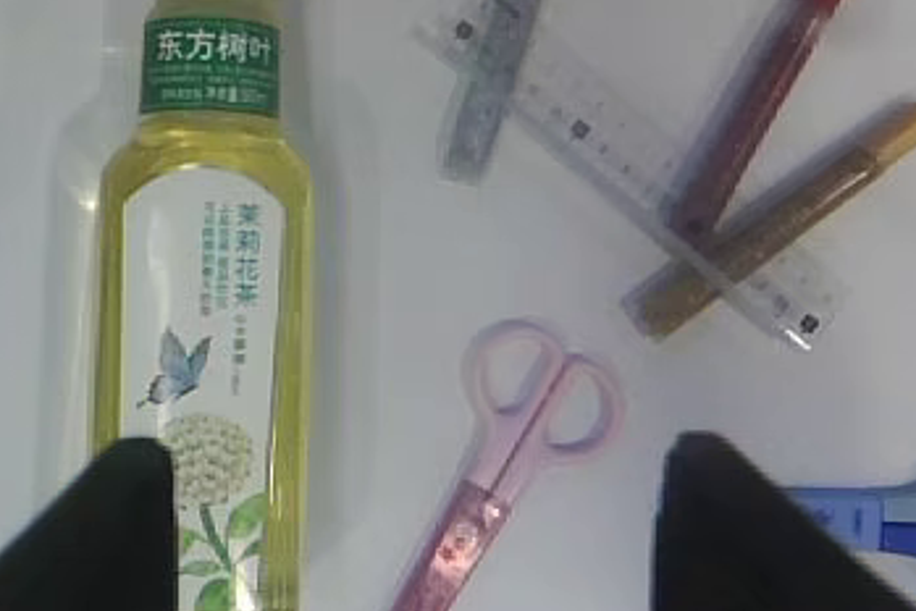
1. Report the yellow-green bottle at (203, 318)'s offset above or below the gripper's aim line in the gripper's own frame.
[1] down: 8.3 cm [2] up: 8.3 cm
1
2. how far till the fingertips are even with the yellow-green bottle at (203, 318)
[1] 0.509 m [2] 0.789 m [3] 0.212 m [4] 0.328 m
3
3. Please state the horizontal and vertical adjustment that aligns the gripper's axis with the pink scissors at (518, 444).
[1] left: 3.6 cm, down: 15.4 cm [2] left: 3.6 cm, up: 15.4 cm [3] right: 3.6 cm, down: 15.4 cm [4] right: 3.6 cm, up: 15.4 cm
3
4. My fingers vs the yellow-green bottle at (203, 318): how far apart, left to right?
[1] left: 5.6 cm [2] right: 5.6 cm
1
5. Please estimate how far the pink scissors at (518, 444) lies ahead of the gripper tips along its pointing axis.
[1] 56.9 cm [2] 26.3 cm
2
